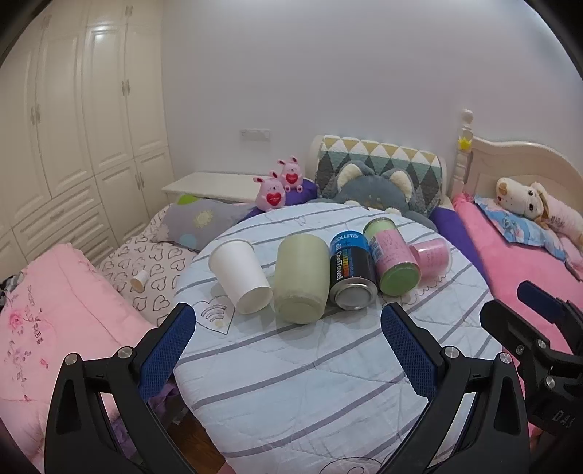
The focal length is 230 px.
Does nudging the white paper cup at (233, 262) on its right side, as the camera sees it, move it farther or closer, relative to the small pink cup at (432, 254)? farther
Seen by the camera, which item is not farther left, the small pink cup at (432, 254) or the white paper cup at (233, 262)? the small pink cup
